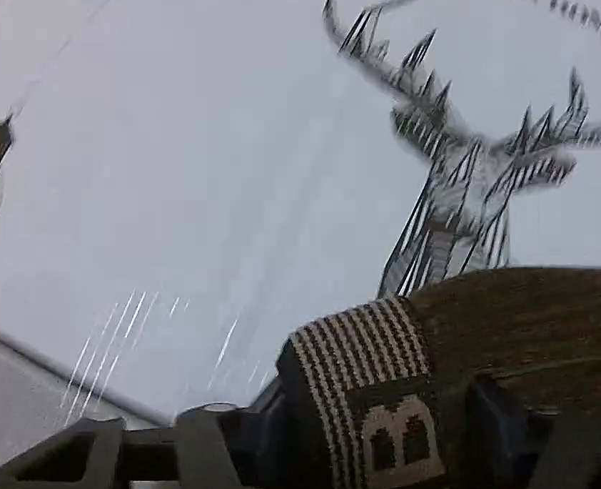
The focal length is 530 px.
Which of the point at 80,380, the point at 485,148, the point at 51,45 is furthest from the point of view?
the point at 51,45

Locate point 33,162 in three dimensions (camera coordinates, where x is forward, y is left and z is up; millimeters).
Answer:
(221, 124, 37)

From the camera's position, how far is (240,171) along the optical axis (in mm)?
205

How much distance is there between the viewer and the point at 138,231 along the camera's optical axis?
0.647ft

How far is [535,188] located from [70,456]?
0.18 metres

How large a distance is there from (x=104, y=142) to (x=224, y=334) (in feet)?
0.35

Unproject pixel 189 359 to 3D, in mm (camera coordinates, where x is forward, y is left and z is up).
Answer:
(172, 38, -37)

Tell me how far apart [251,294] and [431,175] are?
0.08 m

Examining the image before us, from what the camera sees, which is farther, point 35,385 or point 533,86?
point 533,86

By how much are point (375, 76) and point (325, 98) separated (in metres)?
0.03

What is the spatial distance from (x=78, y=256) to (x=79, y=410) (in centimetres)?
5.9

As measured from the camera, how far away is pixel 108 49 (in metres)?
0.25

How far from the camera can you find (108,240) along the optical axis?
0.20 meters

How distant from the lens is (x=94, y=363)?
0.571 ft

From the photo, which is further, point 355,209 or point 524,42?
point 524,42

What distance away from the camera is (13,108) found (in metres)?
0.24

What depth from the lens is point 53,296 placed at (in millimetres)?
188

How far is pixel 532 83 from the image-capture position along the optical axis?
215 mm

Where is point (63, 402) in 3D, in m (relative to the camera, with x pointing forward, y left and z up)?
(0.168, 0.085, -0.054)

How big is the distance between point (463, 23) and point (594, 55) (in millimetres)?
68

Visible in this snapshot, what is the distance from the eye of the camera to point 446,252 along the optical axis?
0.18 meters

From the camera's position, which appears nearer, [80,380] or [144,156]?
[80,380]

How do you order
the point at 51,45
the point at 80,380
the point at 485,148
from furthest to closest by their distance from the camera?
the point at 51,45 > the point at 485,148 > the point at 80,380
